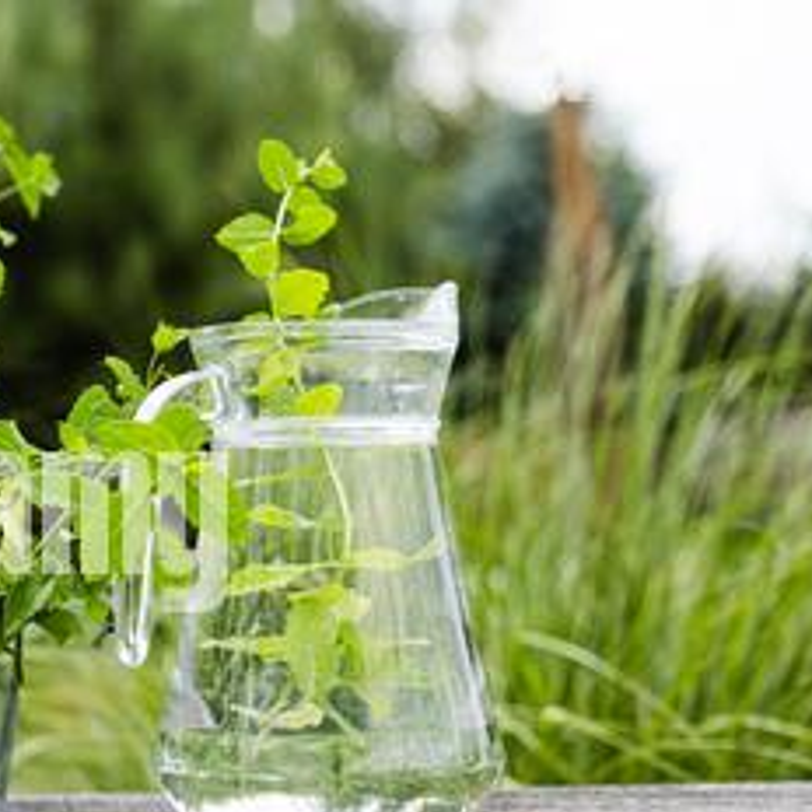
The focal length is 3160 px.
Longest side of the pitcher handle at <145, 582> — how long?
approx. 0.12 m
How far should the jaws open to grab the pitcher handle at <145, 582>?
approx. 0.02 m
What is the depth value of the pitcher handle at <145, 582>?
approx. 1.30 m
